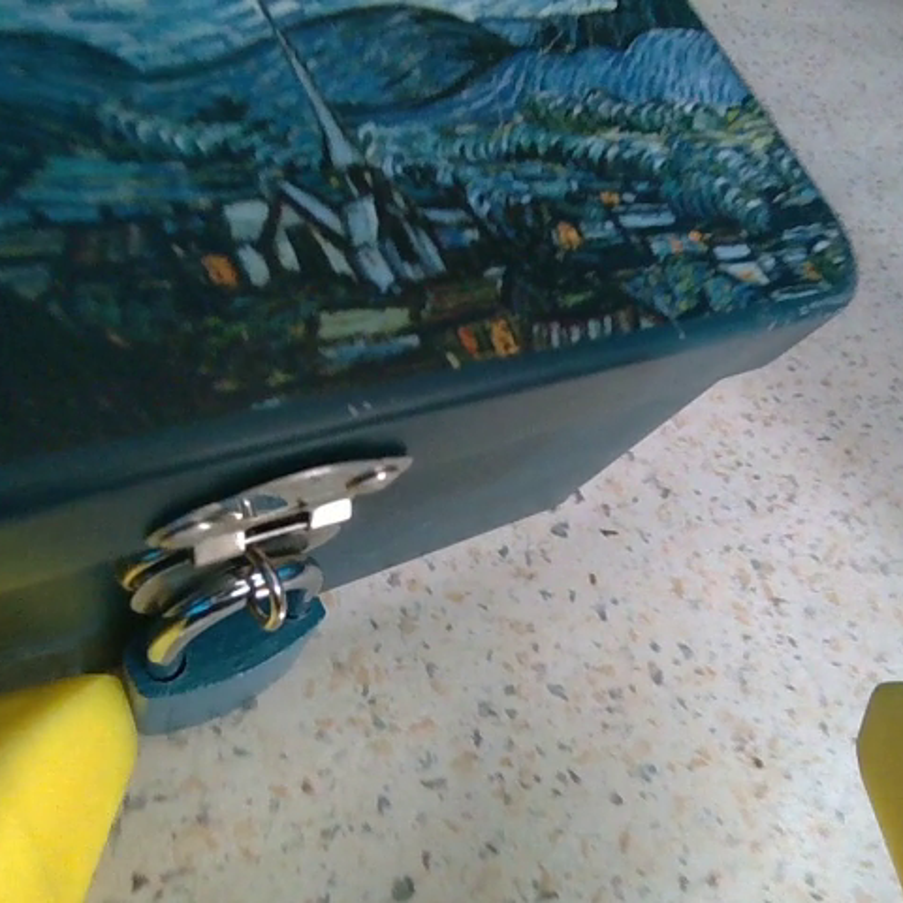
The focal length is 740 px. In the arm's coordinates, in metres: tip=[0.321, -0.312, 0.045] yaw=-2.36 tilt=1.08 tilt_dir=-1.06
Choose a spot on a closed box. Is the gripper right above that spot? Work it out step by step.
Closed box: pixel (373, 226)
Going straight down, the gripper lands at: (404, 755)
Gap right in the image ~ -0.033 m
Gap up in the image ~ 0.030 m
Image right, in the arm's axes = (cos(yaw), sin(yaw)) = (cos(-2.36), sin(-2.36)) = (-0.710, -0.704)
Image up, in the arm's axes = (-sin(yaw), cos(yaw)) = (0.704, -0.710)
Move = gap right * image right + gap up * image up = -0.033 * (-0.710, -0.704) + 0.030 * (0.704, -0.710) = (0.045, 0.002) m
New position = tip + move = (0.321, -0.312) + (0.045, 0.002) = (0.366, -0.310) m
Distance to move = sqrt(0.045**2 + 0.002**2) = 0.045 m
Lined up (within 0.02 m)? 0.045 >= 0.02, so no
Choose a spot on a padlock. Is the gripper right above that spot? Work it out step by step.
Padlock: pixel (236, 663)
Going straight down, the gripper lands at: (404, 755)
Gap right in the image ~ -0.031 m
Gap up in the image ~ 0.006 m
Image right, in the arm's axes = (cos(yaw), sin(yaw)) = (cos(-2.36), sin(-2.36)) = (-0.710, -0.704)
Image up, in the arm's axes = (-sin(yaw), cos(yaw)) = (0.704, -0.710)
Move = gap right * image right + gap up * image up = -0.031 * (-0.710, -0.704) + 0.006 * (0.704, -0.710) = (0.026, 0.018) m
New position = tip + move = (0.321, -0.312) + (0.026, 0.018) = (0.347, -0.294) m
Distance to move = sqrt(0.026**2 + 0.018**2) = 0.032 m
Lined up (within 0.02 m)? 0.032 >= 0.02, so no
